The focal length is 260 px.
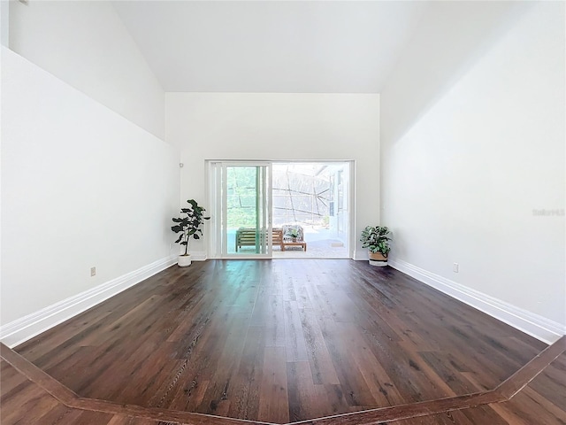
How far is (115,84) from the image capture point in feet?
12.9

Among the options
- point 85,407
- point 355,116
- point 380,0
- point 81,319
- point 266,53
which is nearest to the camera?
point 85,407

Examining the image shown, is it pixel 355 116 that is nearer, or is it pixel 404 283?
pixel 404 283

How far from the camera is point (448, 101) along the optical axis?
3389 millimetres

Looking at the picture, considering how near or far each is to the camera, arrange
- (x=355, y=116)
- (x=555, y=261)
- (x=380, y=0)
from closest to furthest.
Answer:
(x=555, y=261) → (x=380, y=0) → (x=355, y=116)

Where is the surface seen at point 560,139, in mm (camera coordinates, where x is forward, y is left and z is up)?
(2088, -2218, 584)

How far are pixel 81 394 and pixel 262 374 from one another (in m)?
1.03

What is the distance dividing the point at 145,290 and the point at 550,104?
4.69m

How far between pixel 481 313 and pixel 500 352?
0.85 meters

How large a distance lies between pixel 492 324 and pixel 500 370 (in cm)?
90

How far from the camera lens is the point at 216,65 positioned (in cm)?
491

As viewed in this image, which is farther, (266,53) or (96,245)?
(266,53)

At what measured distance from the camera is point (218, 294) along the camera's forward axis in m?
3.33

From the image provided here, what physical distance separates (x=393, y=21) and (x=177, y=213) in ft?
16.8

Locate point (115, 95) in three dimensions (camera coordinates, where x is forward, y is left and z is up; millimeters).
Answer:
(3912, 2512, 1756)

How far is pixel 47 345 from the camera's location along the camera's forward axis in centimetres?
207

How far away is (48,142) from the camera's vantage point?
7.91ft

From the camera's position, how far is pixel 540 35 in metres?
2.24

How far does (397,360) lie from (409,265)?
9.34 feet

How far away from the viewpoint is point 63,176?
2.58 m

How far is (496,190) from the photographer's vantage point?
2668mm

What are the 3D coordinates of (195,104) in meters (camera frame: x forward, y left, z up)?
(5.55, 1.87, 2.29)

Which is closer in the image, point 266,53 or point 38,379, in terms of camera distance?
point 38,379
